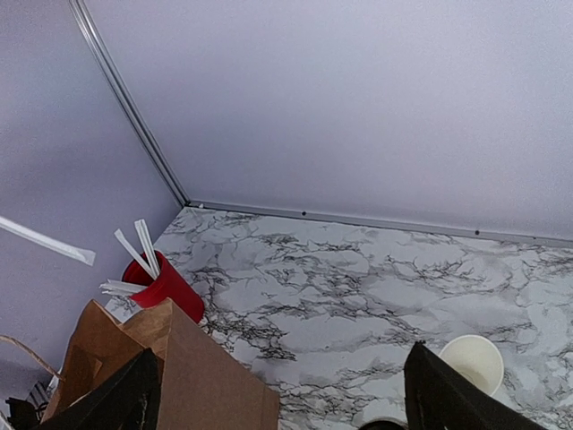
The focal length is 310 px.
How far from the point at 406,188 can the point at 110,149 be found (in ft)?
2.497

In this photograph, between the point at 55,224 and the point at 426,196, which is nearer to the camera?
the point at 426,196

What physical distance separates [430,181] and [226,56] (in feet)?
1.525

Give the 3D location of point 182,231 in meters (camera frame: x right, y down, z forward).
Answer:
(-0.279, 0.055, 0.861)

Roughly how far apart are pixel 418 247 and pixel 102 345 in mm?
551

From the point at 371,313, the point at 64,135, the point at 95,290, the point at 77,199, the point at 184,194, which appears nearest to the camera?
the point at 371,313

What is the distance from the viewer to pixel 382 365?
1.388 feet

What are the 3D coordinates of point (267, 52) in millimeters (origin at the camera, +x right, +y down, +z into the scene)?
(-21, -291, 512)

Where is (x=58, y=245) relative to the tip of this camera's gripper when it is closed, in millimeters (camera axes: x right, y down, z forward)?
(-225, -18, 164)

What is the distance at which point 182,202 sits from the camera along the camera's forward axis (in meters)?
0.991

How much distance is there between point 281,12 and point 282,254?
0.484 metres

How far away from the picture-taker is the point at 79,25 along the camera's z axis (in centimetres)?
60.9

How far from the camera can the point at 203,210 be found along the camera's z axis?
903 mm

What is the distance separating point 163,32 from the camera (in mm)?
570

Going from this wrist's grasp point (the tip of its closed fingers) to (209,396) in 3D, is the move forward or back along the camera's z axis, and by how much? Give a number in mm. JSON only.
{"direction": "forward", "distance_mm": 148}

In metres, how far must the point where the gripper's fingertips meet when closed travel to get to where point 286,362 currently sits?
0.435

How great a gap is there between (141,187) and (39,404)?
27.40 inches

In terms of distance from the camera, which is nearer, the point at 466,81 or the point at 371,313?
the point at 466,81

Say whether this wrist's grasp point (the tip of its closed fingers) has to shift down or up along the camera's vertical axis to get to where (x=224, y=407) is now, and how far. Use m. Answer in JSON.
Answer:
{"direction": "down", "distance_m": 0.139}

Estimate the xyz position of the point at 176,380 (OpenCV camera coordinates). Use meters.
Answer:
(-0.078, 0.128, 0.204)

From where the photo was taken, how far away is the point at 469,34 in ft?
1.090

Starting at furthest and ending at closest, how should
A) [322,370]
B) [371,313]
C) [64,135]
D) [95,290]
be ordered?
[95,290] > [64,135] > [371,313] > [322,370]

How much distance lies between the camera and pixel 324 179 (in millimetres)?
669

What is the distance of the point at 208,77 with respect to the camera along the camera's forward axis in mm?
612

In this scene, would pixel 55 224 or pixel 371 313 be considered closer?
pixel 371 313

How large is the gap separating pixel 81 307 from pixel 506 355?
0.970 m

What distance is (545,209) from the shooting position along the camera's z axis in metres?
0.436
